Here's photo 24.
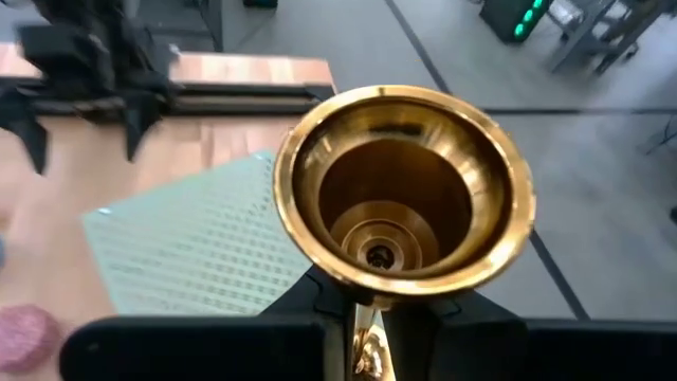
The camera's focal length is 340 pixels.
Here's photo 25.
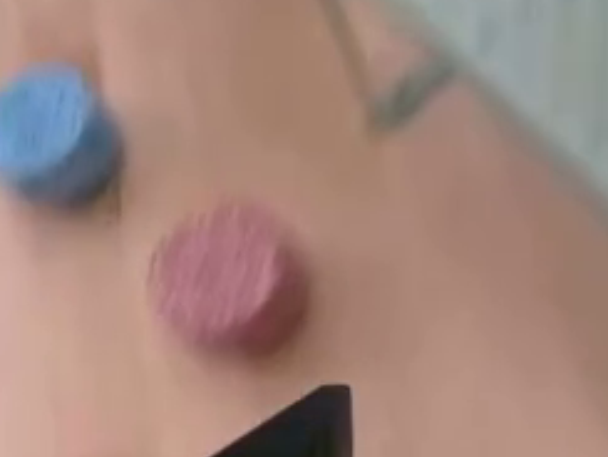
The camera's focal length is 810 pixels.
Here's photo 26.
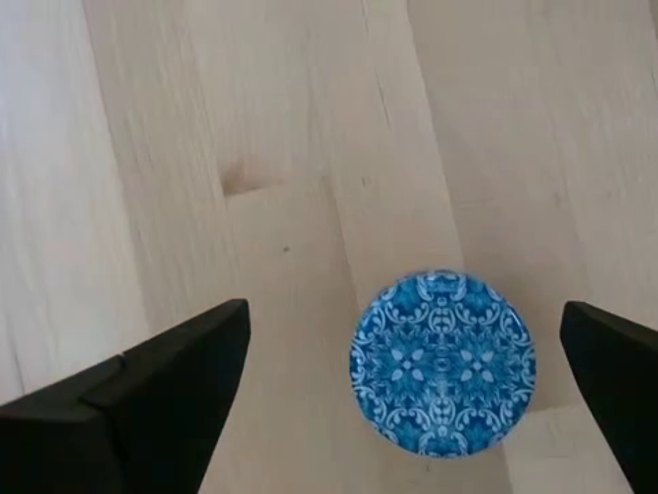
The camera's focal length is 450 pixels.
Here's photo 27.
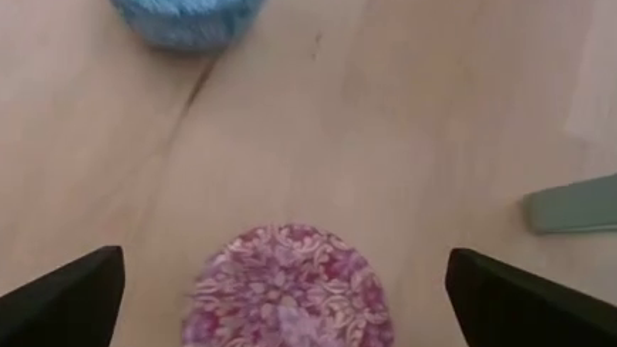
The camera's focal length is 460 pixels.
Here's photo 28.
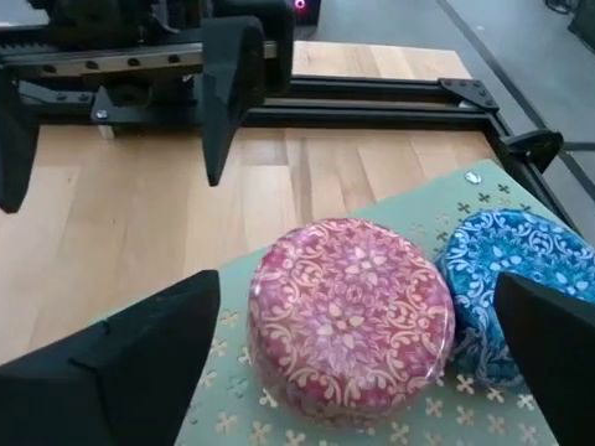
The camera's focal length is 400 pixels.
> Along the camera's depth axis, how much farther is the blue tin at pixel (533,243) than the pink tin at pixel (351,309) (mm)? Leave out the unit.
27
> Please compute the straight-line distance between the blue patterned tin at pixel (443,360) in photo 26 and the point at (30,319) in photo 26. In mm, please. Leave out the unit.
188
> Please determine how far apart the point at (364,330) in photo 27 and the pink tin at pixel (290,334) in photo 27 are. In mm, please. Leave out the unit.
22
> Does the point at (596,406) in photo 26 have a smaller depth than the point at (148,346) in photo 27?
yes
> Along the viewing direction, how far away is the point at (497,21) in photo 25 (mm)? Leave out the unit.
244
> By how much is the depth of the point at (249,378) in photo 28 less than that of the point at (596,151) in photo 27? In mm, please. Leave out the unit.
72
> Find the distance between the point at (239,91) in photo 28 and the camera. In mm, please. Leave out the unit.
199
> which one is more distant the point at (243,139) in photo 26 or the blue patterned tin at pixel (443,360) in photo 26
point at (243,139) in photo 26
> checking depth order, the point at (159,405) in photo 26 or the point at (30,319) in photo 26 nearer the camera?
point at (159,405) in photo 26
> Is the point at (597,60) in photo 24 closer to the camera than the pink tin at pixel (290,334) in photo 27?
no
